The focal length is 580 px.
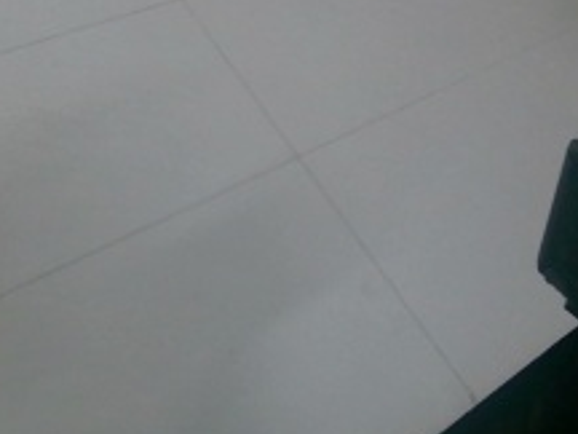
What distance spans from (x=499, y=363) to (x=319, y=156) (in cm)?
9.9

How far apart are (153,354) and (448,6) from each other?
22.2 centimetres

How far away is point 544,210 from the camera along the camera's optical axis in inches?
9.88

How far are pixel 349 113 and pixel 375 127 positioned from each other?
12 mm

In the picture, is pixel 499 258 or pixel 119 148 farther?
pixel 499 258

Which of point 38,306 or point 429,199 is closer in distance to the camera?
point 38,306

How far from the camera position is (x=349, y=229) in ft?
0.726

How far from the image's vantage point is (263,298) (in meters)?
0.199

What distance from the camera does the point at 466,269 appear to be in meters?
0.227

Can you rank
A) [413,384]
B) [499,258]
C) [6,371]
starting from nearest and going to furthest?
[6,371], [413,384], [499,258]

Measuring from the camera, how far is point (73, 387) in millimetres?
168

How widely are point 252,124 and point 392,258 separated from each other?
0.075 meters

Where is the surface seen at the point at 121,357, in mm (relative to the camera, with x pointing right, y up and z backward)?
(-52, -44, -176)

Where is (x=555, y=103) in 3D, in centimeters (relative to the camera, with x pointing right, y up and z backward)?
(12.2, 5.3, -28.2)

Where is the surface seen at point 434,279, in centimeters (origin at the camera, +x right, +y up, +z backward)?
(5.3, -2.3, -22.1)

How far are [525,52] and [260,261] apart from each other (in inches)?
7.07

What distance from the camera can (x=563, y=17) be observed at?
314 mm

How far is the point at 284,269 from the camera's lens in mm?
206

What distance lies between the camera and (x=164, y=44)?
239mm

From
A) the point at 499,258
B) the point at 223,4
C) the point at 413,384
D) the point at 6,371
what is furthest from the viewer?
the point at 223,4

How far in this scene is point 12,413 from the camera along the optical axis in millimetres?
160

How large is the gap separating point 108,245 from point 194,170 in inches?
1.72

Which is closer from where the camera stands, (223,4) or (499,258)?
(499,258)
